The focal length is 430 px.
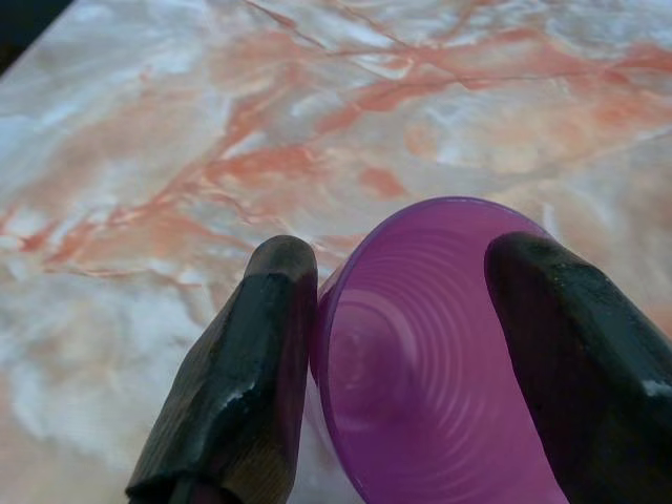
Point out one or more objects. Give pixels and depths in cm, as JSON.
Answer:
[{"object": "purple cup", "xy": [429, 345], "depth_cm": 16.2}]

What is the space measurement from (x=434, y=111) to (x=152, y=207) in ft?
0.605

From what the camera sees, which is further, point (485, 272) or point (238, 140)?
point (238, 140)

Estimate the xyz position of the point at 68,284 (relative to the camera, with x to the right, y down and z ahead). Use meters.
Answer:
(-0.126, 0.014, 0.195)

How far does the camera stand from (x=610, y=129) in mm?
281

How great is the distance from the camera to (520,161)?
0.846 feet

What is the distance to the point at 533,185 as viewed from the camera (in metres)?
0.247

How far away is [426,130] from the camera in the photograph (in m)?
0.268

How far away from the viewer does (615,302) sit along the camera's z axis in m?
0.065

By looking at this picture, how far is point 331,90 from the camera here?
11.24 inches

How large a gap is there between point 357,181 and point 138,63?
18.2cm

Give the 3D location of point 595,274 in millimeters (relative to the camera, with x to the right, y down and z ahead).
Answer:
(44, 4, 72)

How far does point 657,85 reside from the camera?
31.4cm

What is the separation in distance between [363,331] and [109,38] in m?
0.292

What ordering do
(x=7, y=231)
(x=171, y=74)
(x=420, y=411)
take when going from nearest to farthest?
1. (x=420, y=411)
2. (x=7, y=231)
3. (x=171, y=74)

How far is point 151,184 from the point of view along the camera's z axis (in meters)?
0.232

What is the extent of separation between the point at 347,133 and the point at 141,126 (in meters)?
0.126
